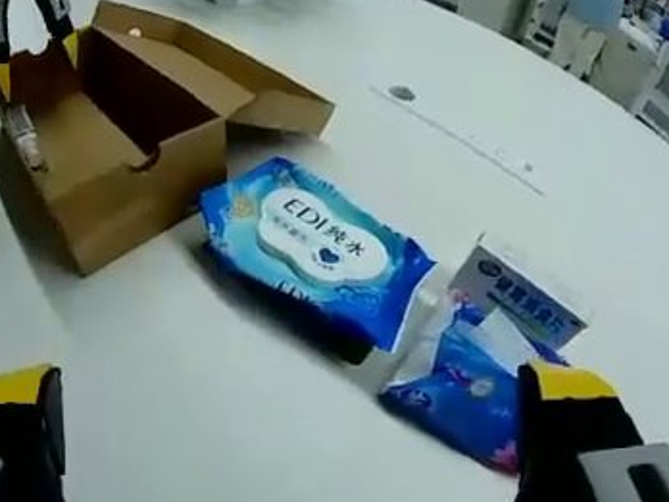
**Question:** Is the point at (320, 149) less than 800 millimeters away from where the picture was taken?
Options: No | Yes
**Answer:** Yes

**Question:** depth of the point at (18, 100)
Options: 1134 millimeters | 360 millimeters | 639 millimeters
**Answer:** 360 millimeters

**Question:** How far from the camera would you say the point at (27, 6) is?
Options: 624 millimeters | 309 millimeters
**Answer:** 624 millimeters

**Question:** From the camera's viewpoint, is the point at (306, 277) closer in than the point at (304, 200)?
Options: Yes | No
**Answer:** Yes

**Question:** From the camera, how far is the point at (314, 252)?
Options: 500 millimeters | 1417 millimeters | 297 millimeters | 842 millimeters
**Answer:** 297 millimeters

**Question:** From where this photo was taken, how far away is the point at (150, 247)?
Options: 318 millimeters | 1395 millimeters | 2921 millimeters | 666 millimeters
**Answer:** 318 millimeters

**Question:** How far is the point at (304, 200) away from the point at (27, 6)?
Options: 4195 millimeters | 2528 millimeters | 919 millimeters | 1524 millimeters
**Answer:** 919 millimeters

